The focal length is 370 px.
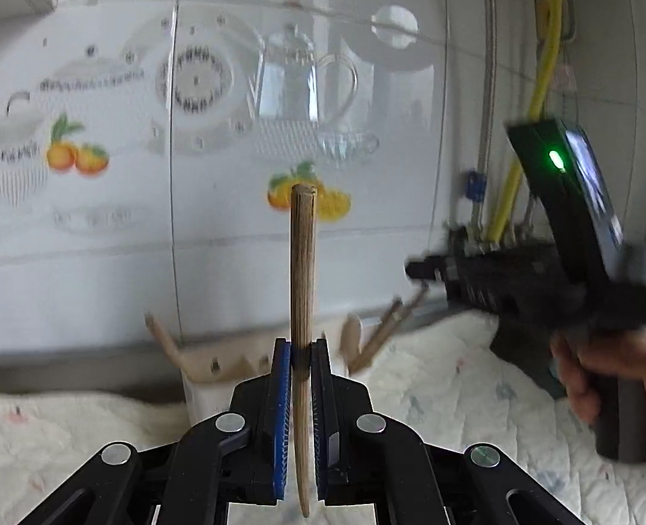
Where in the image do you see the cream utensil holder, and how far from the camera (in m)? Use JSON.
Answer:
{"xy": [227, 367], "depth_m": 0.343}

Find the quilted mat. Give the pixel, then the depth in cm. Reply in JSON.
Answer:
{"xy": [449, 379], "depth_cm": 52.7}

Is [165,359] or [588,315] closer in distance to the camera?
[588,315]

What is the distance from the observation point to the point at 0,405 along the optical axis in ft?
0.893

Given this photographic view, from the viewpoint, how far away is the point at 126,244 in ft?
1.088

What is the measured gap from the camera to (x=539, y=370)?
550 mm

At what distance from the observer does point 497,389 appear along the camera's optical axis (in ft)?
1.637

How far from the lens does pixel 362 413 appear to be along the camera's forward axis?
8.8 cm

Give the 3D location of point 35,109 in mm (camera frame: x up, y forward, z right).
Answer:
(143, 244, -265)

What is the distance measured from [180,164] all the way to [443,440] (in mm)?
437

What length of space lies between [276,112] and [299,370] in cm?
29.9

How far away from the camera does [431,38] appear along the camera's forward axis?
0.396 m

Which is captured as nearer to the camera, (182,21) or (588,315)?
(588,315)

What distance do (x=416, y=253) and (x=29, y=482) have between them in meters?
0.567

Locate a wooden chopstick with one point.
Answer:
(302, 289)

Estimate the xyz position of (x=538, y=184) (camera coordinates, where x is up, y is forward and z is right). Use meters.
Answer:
(0.037, 0.155, 0.105)

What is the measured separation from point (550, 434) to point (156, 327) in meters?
0.493

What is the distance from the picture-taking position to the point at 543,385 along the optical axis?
1.680ft

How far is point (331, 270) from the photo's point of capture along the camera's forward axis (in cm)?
44.7

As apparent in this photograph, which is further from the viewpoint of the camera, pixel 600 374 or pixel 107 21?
pixel 107 21
